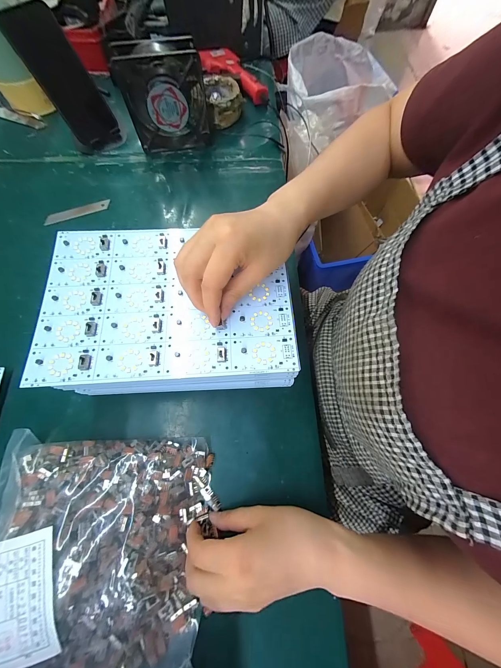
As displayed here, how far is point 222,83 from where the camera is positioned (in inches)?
17.94

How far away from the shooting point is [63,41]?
1.203ft

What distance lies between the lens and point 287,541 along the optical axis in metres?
0.20

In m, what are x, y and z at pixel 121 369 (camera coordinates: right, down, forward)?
(-0.114, 0.032, 0.217)

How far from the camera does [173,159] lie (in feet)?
1.42

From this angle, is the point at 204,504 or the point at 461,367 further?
the point at 204,504

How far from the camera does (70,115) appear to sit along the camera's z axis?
400 mm

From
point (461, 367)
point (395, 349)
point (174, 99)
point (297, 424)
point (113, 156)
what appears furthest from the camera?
point (113, 156)

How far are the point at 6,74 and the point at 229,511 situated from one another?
74.0 cm

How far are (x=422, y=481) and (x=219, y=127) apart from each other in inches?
23.23

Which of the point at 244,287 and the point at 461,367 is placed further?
the point at 244,287

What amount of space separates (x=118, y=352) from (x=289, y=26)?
137.8 cm

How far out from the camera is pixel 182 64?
346 millimetres

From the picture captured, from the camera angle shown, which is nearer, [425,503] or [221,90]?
[425,503]

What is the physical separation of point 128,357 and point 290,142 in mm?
716

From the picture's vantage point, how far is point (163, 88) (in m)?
0.36

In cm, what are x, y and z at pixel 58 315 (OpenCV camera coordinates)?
(-18.3, -1.7, 23.6)

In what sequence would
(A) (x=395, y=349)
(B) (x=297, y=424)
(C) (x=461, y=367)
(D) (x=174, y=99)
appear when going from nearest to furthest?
(C) (x=461, y=367) → (A) (x=395, y=349) → (B) (x=297, y=424) → (D) (x=174, y=99)

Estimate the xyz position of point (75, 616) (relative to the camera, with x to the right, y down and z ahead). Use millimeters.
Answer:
(-138, 225, 192)

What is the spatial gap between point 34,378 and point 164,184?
1.162 ft

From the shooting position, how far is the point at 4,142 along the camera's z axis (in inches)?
17.05

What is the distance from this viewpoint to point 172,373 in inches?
8.54

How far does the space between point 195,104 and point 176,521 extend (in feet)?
2.06
